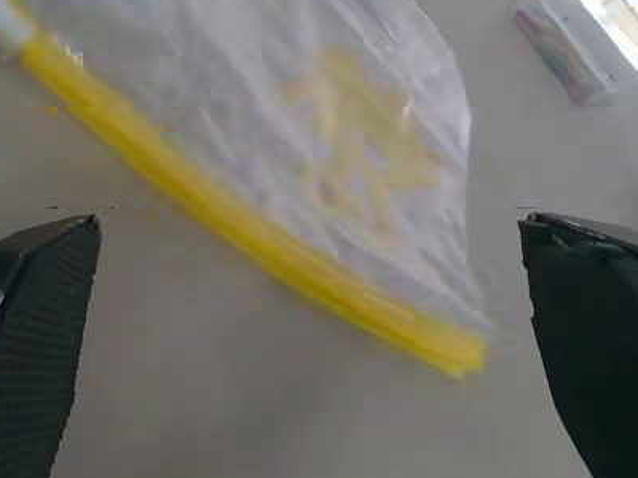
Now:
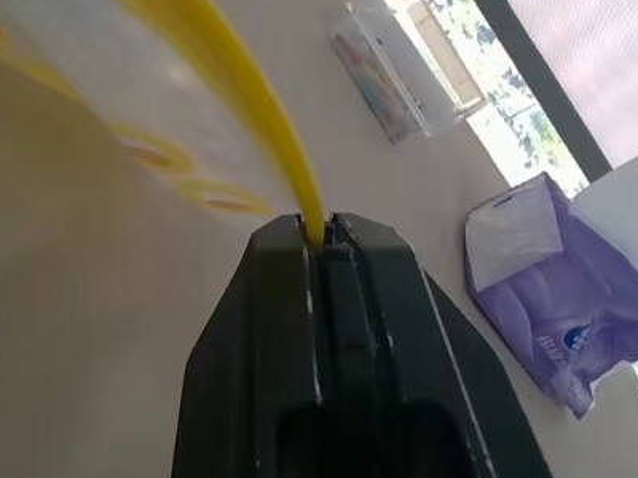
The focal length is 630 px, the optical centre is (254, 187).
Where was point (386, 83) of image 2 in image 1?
[568, 50]
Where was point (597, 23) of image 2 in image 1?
out of view
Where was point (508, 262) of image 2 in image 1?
out of view
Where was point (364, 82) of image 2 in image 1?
[547, 51]
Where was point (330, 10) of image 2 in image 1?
out of view
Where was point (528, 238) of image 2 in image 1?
out of view
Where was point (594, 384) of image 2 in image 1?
out of view
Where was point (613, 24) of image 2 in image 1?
out of view
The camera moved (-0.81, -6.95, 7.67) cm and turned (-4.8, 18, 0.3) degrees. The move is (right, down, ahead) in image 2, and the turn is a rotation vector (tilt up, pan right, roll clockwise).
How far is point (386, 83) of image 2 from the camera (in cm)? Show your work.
In image 1: (568, 50)
Lens distortion: small
Without the rotation = (568, 50) rotated by (4.8, -18, -0.3) degrees = (351, 8)
Shift in y = 8 - 83 = -75 px
Pixels from centre = 8 - 187 = -179 px
Depth = (focal length × move down - pixels from centre × move ahead) / shift = (630 × (-6.95) - (-179) × 7.67) / (-75) = (-4378.5 - (-1372.93)) / (-75) = -3005.57 / (-75) = 40.1 cm
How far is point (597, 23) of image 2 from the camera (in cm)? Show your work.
In image 1: out of view, so can't triangulate
Depth ≈ 70.1 cm
